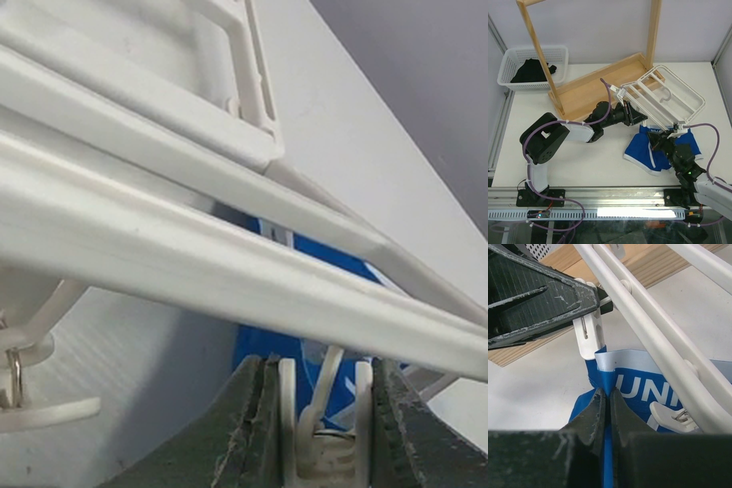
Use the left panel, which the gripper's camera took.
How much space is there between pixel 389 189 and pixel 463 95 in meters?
0.144

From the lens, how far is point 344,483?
0.131 metres

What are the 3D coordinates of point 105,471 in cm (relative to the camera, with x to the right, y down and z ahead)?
(-5.2, 8.6, 26.5)

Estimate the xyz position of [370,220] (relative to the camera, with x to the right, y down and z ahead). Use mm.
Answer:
(87, -14, 483)

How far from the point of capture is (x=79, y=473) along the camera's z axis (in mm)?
258

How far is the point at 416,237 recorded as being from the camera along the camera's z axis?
20.43 inches

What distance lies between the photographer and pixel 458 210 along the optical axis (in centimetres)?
59.8

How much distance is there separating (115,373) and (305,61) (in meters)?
0.313

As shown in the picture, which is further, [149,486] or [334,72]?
[334,72]

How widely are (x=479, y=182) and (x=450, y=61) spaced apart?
114 mm

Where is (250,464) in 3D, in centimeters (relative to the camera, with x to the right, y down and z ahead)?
(0.1, 3.0, 9.2)

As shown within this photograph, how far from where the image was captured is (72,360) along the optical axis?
0.279 metres

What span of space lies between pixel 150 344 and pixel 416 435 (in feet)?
0.732

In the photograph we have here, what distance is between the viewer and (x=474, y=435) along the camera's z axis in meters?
0.446

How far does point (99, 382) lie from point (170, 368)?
3.6 centimetres

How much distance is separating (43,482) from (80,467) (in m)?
0.015

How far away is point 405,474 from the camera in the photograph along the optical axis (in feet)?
0.271

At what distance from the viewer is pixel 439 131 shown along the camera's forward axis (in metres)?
0.626

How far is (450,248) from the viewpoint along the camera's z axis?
55.4 cm
